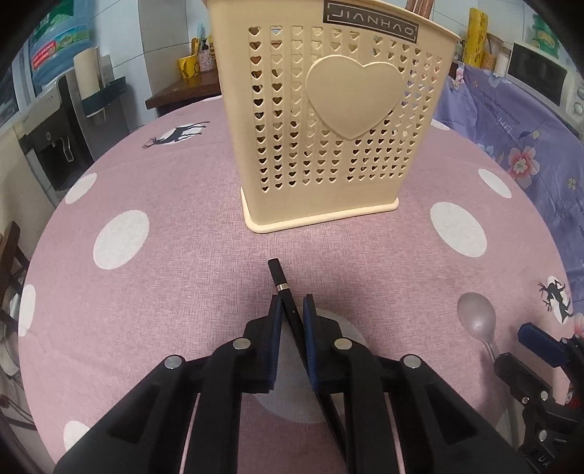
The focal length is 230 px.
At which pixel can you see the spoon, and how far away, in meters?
[476, 317], 0.118 meters

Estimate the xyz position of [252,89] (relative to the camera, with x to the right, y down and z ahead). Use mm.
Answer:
(-18, -69, 81)

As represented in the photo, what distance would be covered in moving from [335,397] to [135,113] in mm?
996

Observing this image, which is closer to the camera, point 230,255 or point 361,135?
point 361,135

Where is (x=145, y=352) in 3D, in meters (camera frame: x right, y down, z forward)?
(-0.093, 0.068, 0.106)

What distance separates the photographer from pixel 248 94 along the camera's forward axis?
83 mm

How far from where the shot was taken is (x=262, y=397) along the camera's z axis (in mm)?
97

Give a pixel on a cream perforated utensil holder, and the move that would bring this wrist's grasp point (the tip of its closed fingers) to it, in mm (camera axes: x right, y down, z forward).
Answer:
(329, 120), offset (19, -99, -28)

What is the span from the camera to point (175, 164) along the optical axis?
0.227 m

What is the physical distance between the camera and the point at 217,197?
188 millimetres

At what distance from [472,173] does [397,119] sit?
0.788 ft

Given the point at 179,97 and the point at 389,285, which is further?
the point at 179,97

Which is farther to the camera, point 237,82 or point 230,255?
point 230,255

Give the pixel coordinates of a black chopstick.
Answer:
(279, 279)

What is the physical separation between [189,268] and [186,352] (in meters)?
0.059

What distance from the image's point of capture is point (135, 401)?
0.043m

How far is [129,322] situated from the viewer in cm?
11.7

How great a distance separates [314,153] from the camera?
12.1 cm

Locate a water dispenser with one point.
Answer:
(55, 120)

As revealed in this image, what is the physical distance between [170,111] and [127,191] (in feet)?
2.074

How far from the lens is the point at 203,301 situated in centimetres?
13.0
